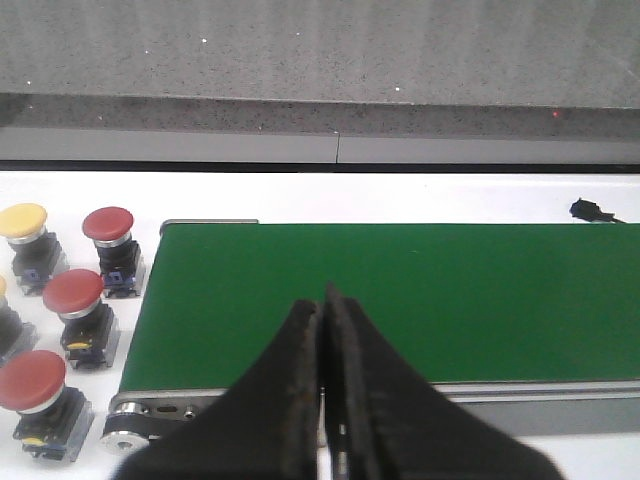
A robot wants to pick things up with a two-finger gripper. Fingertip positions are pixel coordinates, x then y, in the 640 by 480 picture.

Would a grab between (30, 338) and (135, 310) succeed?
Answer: Yes

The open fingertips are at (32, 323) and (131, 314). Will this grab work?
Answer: Yes

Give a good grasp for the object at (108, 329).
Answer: [[38, 335], [126, 299]]

